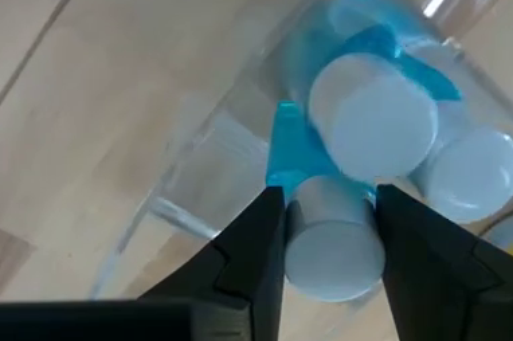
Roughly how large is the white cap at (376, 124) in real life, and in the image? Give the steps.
True size ≈ 2.7 cm
Opposite edges: (322, 70), (416, 164)
Apparent size = √((416 - 322)² + (164 - 70)²) = 133 px
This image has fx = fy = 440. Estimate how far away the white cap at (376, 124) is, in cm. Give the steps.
Depth = focal length · true size / apparent size = 440 · 2.7 / 133 = 8.9 cm
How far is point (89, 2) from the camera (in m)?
0.157
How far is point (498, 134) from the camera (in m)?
0.091
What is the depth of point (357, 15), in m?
0.174
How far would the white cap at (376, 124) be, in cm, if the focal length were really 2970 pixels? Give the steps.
Depth = focal length · true size / apparent size = 2970 · 2.7 / 133 = 60.3 cm
